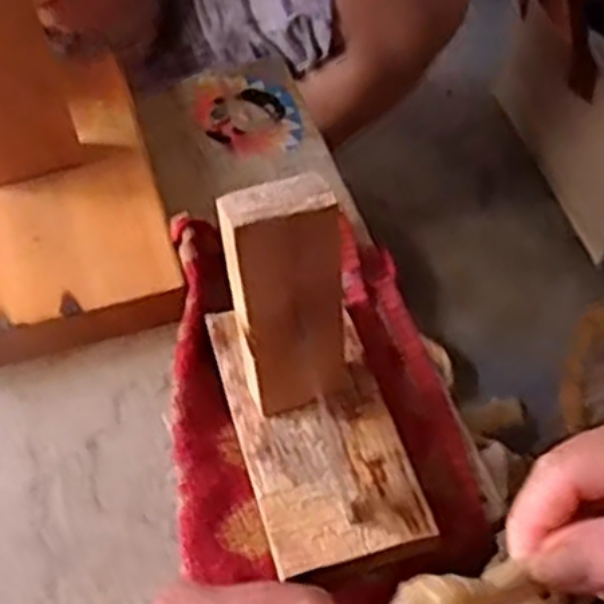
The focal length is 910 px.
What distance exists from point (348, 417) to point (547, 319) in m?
0.661

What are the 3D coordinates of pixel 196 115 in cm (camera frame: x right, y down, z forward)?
(-6.7, -11.7, 59.3)

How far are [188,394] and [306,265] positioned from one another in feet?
0.378

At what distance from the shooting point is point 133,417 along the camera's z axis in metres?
0.456

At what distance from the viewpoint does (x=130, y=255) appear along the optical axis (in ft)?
1.593

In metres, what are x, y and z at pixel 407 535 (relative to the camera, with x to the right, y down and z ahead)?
(0.046, 0.102, 0.385)

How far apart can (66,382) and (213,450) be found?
9.4 centimetres

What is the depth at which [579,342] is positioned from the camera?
29.74 inches

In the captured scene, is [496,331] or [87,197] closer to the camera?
[87,197]

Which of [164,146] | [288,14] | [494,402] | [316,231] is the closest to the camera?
[316,231]

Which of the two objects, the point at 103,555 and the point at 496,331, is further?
the point at 496,331

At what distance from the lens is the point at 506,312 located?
104.1 cm

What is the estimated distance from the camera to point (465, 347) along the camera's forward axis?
101.2 cm

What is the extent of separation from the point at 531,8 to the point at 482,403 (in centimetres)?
43.5

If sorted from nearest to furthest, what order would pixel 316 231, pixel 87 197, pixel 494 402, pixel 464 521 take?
pixel 316 231 < pixel 464 521 < pixel 87 197 < pixel 494 402

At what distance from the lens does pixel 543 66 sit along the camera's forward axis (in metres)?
1.041

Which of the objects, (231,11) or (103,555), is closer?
(103,555)

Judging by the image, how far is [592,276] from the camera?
1.065 meters

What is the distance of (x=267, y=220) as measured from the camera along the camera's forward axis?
34.5 cm

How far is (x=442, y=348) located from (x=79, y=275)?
23.16 inches

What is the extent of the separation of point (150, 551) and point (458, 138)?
0.901 meters

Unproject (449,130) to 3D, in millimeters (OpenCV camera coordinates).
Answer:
(194, -221, 1213)

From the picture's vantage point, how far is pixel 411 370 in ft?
1.521
